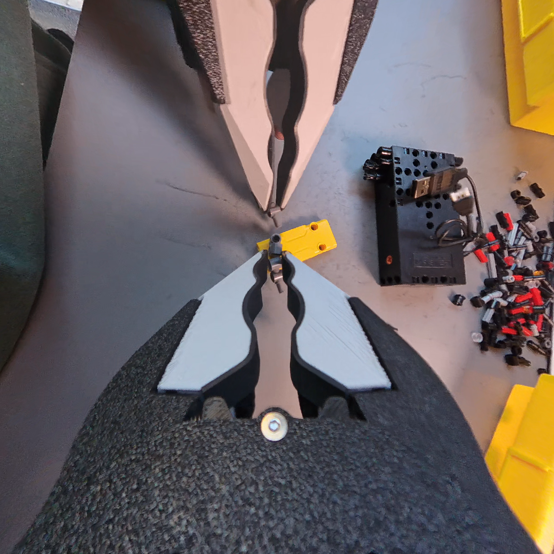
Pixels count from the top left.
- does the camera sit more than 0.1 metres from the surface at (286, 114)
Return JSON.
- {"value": true}
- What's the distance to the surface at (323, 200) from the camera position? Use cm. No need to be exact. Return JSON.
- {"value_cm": 18}
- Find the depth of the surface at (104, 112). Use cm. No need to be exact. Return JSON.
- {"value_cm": 16}
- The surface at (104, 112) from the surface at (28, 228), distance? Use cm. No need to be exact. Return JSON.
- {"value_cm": 9}
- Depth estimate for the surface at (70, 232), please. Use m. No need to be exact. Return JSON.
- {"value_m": 0.15}
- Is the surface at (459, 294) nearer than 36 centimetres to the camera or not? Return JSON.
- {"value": true}
